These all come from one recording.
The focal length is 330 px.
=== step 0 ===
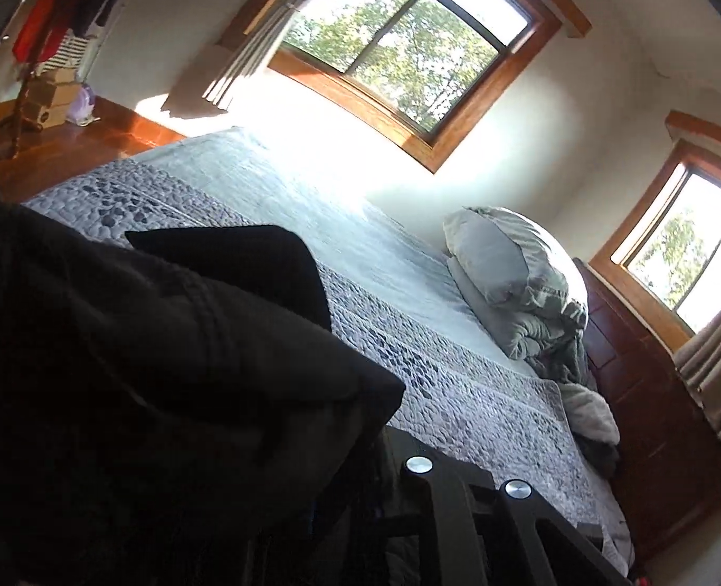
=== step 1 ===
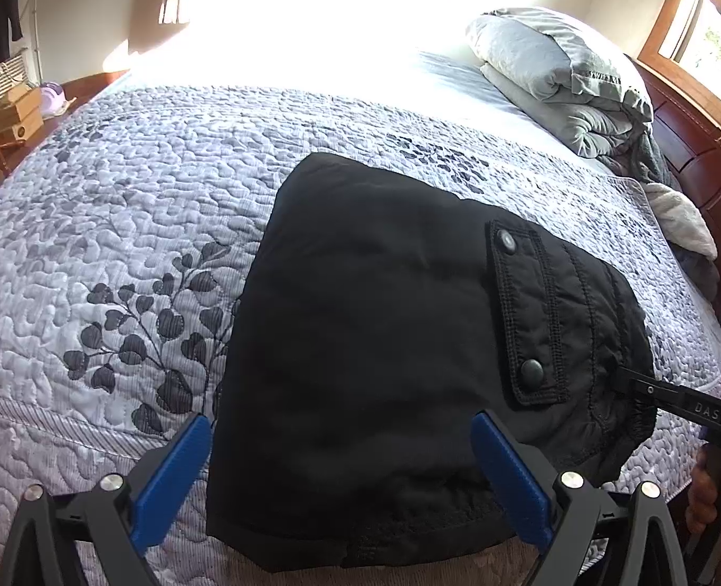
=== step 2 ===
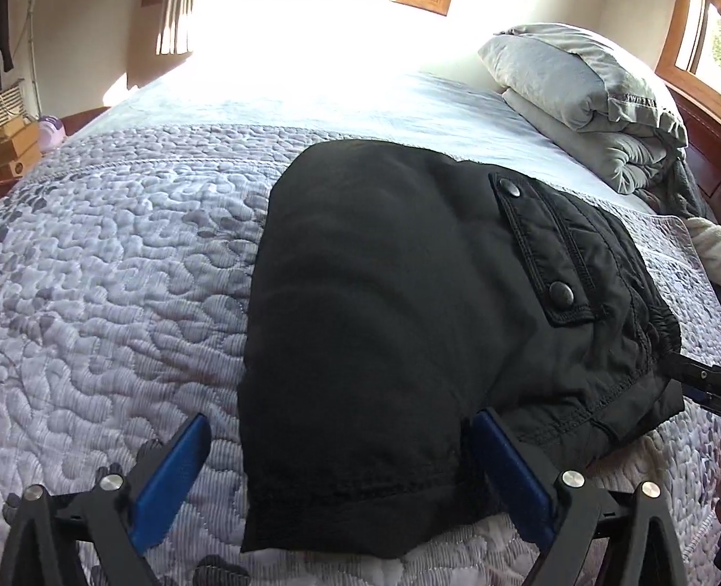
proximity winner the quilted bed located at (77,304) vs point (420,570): Point (420,570)
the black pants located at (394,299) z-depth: 0.4 ft
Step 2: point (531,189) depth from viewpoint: 0.7 ft
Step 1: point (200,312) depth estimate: 0.7 ft
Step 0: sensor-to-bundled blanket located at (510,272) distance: 3.8 ft
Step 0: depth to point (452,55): 5.6 ft
